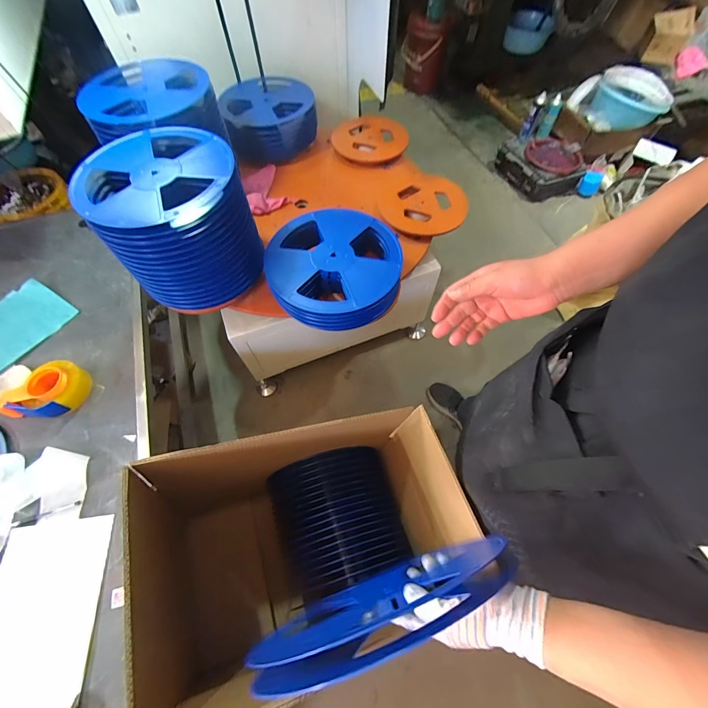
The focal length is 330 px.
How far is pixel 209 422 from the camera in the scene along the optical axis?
51.27 inches

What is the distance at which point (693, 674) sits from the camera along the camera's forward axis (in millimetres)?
233

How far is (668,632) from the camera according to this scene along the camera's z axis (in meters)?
0.262

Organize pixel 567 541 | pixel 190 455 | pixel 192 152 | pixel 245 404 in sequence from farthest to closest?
pixel 245 404 > pixel 192 152 > pixel 190 455 > pixel 567 541

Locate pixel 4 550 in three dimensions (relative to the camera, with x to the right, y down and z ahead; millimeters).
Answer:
(-712, 401, 664)

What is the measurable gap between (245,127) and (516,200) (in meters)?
1.508

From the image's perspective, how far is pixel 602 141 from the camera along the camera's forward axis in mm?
1852

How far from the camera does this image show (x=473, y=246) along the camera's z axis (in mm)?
1795

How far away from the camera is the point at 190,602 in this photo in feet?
2.838

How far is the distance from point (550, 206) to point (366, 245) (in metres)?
1.622

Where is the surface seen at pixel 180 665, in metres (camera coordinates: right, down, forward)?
(-0.418, 0.751, 0.786)

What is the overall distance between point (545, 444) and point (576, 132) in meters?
2.409

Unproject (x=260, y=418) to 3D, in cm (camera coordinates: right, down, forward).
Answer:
(-34.9, 24.0, 121.7)

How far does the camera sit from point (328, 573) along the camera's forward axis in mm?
710

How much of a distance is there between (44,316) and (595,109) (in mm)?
2703

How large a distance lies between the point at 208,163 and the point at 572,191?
2055 mm

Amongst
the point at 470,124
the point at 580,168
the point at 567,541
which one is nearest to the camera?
the point at 567,541

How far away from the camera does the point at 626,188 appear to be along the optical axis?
1.172 metres

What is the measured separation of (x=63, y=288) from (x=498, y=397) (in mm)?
1224

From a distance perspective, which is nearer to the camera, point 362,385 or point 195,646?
point 195,646

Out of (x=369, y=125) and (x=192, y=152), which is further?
(x=369, y=125)

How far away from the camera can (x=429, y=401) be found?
4.209 feet

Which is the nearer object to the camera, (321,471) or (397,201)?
(321,471)
